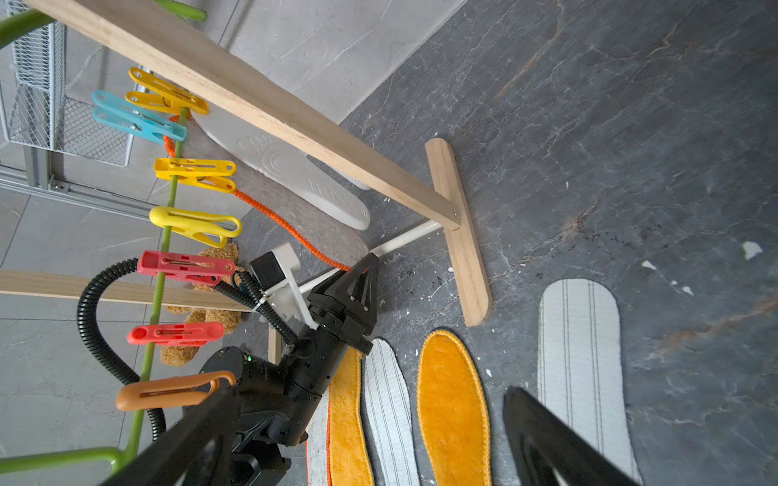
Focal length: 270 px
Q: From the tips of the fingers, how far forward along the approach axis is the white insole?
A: 9.2 inches.
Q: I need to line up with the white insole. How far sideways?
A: Left by 3.5 inches.
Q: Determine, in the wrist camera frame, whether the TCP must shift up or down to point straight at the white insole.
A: Up.
